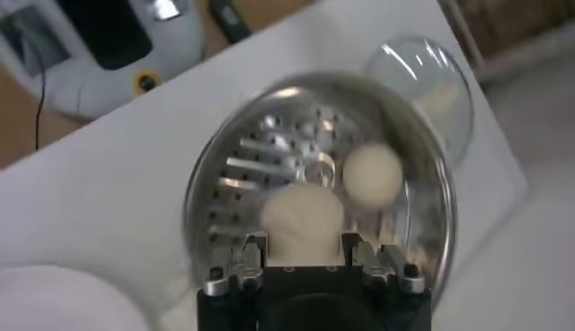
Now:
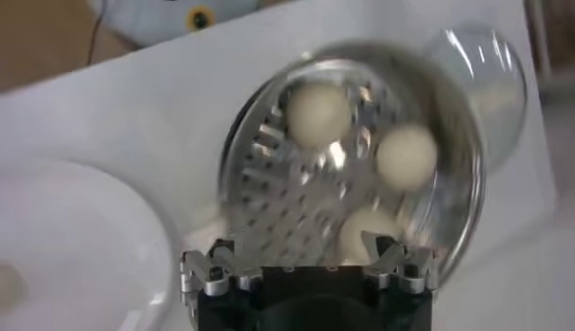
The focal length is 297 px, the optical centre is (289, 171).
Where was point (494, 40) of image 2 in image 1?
[427, 46]
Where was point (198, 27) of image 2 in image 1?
[145, 90]
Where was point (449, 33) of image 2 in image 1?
[384, 47]
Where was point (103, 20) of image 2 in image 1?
[44, 105]
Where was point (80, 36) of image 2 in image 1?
[24, 123]
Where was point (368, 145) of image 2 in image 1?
[333, 172]
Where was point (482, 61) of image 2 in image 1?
[421, 64]
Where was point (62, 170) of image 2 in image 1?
[11, 275]
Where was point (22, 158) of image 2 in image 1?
out of view
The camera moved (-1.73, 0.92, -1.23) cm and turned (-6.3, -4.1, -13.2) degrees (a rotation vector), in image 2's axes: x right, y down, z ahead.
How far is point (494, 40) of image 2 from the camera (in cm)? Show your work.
In image 1: (427, 46)
Lens distortion: small
With the camera's turn undone = (427, 46) rotated by (6.3, 4.1, 13.2) degrees = (493, 41)
Shift in x = 493 - 494 = -1 px, too small to triangulate
Depth ≈ 57.4 cm
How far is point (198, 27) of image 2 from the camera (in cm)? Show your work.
In image 1: (145, 90)
Lens distortion: small
With the camera's turn undone = (145, 90) rotated by (6.3, 4.1, 13.2) degrees = (191, 28)
Shift in x = 191 - 198 = -7 px, too small to triangulate
Depth ≈ 90.7 cm
